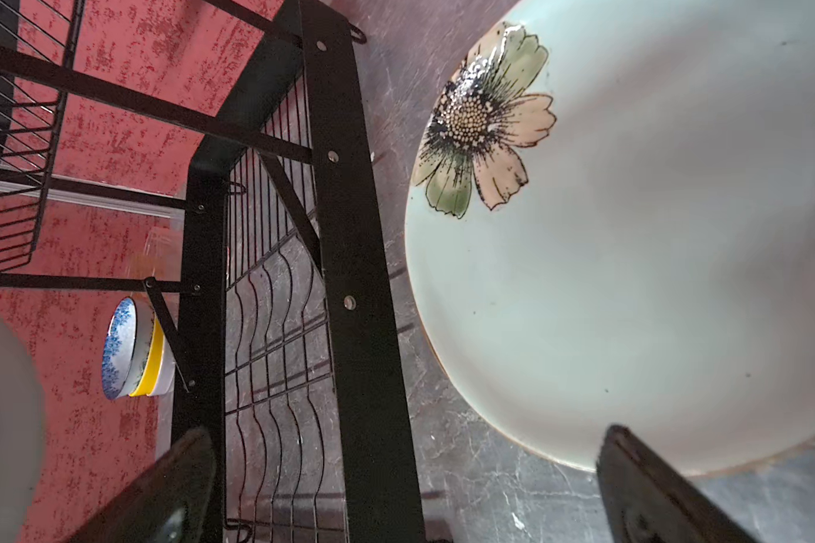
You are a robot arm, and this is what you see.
### Using the flower at (487, 119) as the origin, is the plate at (687, 222) up or down along the image's vertical axis?
down

### Keeping the camera still, which direction would the plate at (687, 222) have to move to be centred left-to-right in the image? Answer left or right.
left

### Horizontally, relative to the plate at (687, 222), is the flower at (487, 119) left or right in the picture?
left

